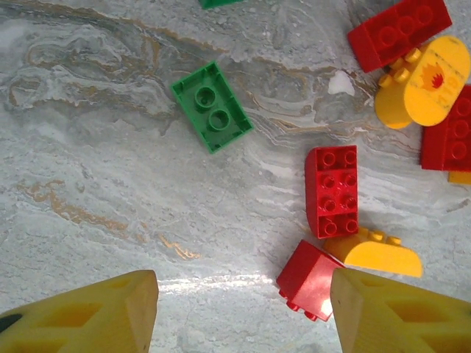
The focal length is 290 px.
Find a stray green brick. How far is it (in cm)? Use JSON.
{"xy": [204, 95], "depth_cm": 18.6}
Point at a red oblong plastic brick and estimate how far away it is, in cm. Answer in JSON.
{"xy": [391, 33], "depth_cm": 19.5}
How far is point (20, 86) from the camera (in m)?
0.175
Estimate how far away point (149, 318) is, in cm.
8.6
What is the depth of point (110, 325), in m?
0.062
